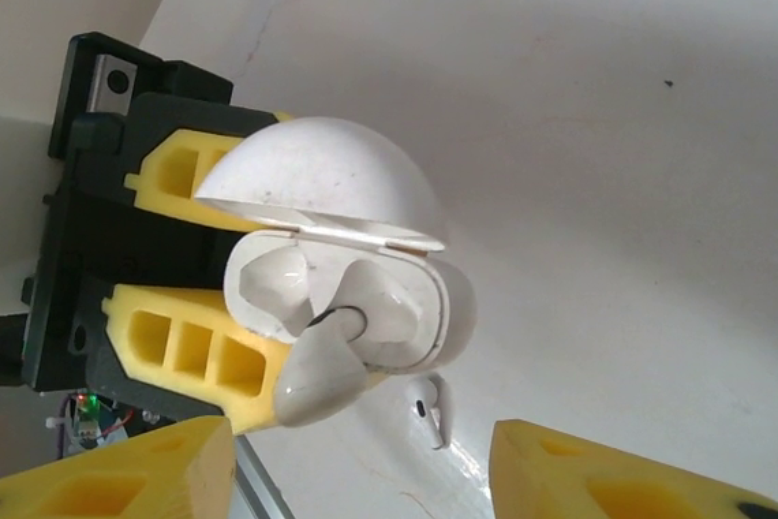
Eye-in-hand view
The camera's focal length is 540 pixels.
Reading the picture downward from its upper edge, which comes last, the lid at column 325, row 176 or the white earbud at column 422, row 394?
Answer:
the white earbud
Suppose you skip the lid except when it is farther from the camera than the white earbud at column 422, row 394. Do you skip the lid?
Answer:
yes
If the rule is 'grab the lid unless it is farther from the camera than the white earbud at column 422, row 394', should the lid be grabbed?
Answer:
yes
